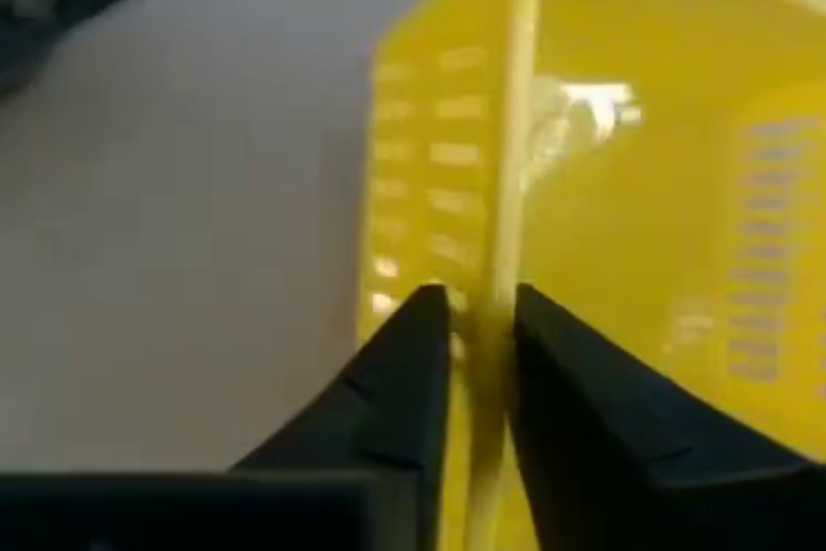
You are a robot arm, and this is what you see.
- is the loose yellow basket located at (693, 228) more right than the gripper fingers
a) Yes
b) No
- a
- How far forward along the tool axis does the loose yellow basket located at (693, 228) sit relative to the gripper's fingertips?
a) 0.082m
b) 0.020m
c) 0.040m
- a
